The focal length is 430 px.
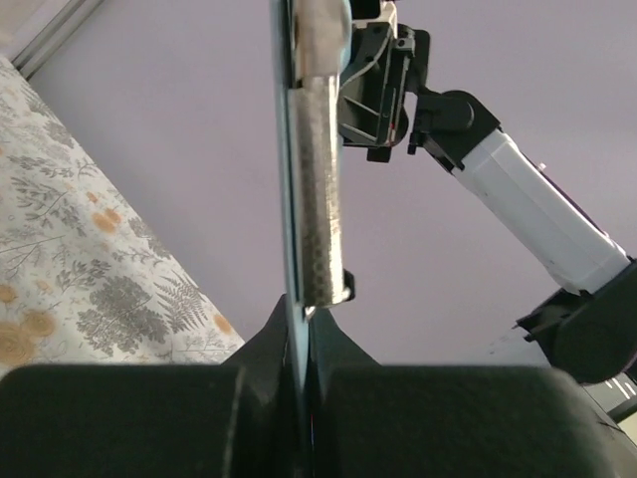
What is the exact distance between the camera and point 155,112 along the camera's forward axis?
765 mm

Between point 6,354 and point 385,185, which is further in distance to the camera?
point 385,185

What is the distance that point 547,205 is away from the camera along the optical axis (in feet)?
1.392

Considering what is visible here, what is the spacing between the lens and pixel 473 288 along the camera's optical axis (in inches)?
30.28

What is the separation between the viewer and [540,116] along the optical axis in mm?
703

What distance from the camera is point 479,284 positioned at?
76.7cm

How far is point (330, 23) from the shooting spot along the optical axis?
7.3 centimetres

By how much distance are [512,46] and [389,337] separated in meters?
0.533

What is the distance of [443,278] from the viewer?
2.528ft

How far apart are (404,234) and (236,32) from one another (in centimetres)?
46.0

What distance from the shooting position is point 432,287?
30.46 inches

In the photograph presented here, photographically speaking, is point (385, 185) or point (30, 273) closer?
point (30, 273)

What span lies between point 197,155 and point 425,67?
1.539 feet

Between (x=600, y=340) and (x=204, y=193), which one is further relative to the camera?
(x=204, y=193)

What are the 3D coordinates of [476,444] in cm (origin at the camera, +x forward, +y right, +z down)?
(3.1, 1.1, 1.5)

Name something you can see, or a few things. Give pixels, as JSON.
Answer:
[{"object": "metal clip", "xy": [319, 179]}]

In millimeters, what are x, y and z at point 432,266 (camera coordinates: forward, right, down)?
(769, 204, 49)

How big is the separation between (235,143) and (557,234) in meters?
0.540
